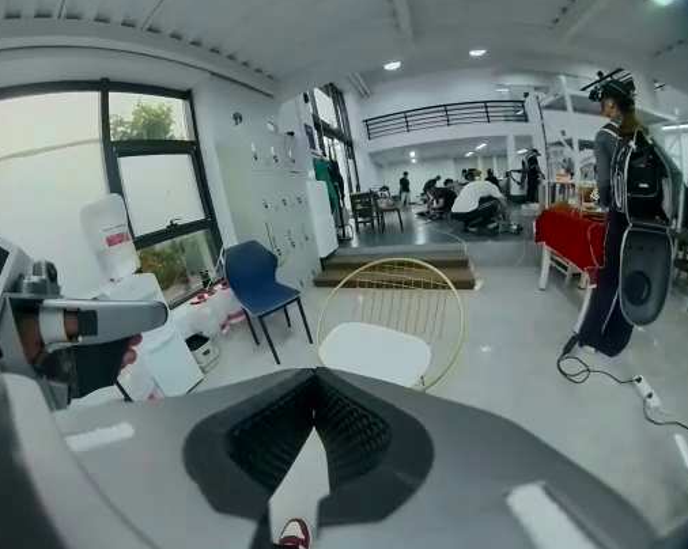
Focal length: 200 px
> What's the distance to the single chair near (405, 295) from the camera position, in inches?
78.5 in
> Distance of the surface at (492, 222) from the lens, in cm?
254.7 cm
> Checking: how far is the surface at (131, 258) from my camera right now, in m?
0.831 m
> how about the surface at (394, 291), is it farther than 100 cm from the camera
yes
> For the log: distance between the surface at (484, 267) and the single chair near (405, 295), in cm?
117.0 cm
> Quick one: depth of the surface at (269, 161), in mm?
1699 mm
